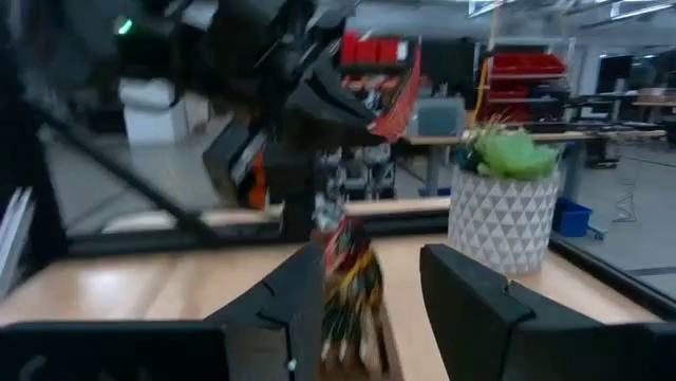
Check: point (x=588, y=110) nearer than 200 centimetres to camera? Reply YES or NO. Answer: NO
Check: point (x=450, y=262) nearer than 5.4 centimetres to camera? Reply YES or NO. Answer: NO
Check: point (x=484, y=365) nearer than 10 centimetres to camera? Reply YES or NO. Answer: YES
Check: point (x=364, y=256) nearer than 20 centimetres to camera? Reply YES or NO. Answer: NO
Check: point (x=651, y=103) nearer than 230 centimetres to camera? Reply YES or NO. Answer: NO
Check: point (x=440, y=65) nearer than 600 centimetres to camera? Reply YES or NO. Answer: YES
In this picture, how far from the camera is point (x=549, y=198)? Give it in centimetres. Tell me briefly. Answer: Around 41.0 centimetres.
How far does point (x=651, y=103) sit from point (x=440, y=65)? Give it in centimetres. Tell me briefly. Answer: It comes to 268.6 centimetres.
